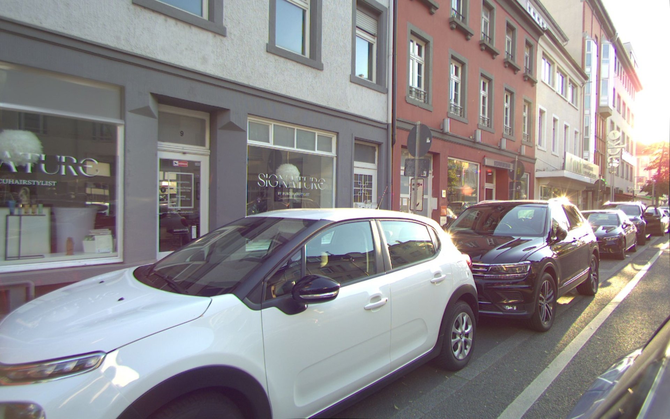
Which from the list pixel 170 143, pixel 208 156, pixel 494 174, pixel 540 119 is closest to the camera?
pixel 170 143

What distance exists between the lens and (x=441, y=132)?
438 inches

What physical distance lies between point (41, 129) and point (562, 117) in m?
24.1

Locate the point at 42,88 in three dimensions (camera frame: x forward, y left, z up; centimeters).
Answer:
(462, 384, 150)

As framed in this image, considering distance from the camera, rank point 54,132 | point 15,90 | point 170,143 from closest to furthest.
point 15,90 < point 170,143 < point 54,132

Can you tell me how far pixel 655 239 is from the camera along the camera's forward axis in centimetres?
1577

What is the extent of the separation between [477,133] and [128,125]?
37.2ft

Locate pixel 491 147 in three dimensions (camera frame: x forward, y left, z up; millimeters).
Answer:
(13743, -6395, 2216)

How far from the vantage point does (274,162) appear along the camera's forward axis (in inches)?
423

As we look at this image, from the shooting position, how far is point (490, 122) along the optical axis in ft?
45.6

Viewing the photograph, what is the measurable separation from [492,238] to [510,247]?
15.5 inches

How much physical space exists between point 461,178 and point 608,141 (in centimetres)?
1899

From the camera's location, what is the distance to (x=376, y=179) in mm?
9327

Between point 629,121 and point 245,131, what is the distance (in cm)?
4634

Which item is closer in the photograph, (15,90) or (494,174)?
(15,90)

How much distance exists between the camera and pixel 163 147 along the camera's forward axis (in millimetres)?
6045

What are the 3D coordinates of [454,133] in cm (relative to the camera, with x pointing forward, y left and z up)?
(1167, -416, 233)

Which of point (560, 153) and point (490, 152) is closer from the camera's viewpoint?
point (490, 152)

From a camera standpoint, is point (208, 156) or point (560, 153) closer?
point (208, 156)

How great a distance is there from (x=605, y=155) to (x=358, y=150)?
29493mm

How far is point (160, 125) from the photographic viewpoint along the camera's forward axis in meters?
6.02

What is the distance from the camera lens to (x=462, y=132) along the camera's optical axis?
12.2 m

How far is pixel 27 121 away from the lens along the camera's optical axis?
23.4 feet
